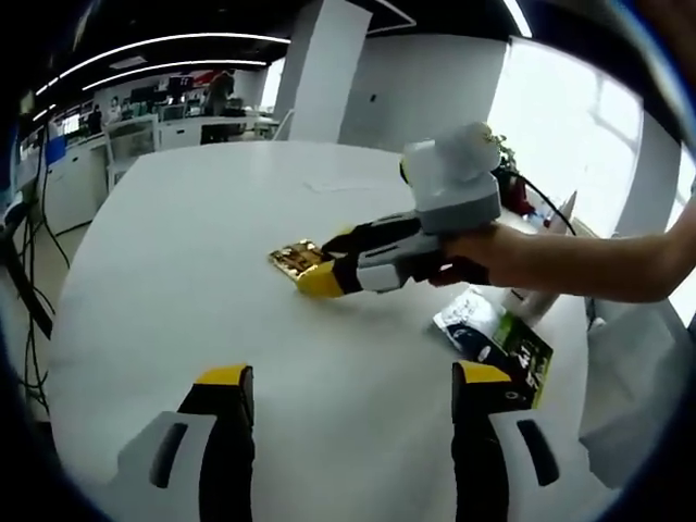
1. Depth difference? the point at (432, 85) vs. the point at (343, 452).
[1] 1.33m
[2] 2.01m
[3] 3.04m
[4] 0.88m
[2]
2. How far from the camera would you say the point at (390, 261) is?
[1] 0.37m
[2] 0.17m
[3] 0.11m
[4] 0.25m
[2]
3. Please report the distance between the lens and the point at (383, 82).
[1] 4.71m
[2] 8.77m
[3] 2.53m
[3]
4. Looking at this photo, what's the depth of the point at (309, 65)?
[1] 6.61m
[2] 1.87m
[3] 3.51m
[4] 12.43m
[2]
